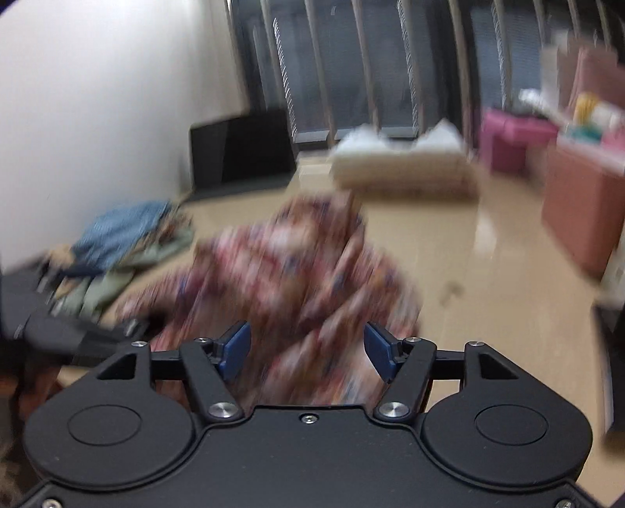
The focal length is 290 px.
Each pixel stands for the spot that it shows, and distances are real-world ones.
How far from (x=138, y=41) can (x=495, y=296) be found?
0.918 m

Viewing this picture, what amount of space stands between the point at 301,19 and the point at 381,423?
0.921 m

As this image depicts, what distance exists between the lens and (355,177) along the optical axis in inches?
20.05

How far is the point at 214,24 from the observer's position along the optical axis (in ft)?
2.430

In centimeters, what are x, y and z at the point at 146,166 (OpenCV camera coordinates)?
(-42.0, -22.8, 64.9)

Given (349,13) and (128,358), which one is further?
(349,13)

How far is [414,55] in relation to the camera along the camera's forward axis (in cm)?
58.8

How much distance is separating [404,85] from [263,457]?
85.2cm

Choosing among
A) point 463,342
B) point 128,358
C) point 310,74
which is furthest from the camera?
point 310,74

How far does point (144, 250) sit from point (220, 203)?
0.780 feet

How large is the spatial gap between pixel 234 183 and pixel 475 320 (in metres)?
0.662

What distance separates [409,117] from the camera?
0.721 m

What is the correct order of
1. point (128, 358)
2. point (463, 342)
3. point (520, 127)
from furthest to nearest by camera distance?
point (520, 127)
point (463, 342)
point (128, 358)

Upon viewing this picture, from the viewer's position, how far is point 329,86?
2.392 ft

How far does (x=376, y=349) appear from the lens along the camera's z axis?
107 millimetres

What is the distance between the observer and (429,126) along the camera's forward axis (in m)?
0.707

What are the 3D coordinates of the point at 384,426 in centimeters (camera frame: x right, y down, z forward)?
(1.6, 3.6, 5.1)

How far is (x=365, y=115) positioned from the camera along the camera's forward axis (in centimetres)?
74.3

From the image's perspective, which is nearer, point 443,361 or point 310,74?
point 443,361

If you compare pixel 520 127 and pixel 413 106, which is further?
pixel 413 106

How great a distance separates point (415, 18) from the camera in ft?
1.768

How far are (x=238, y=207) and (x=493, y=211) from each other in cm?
47.7

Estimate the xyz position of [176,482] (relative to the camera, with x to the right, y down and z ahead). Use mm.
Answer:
(-22, 38, 33)
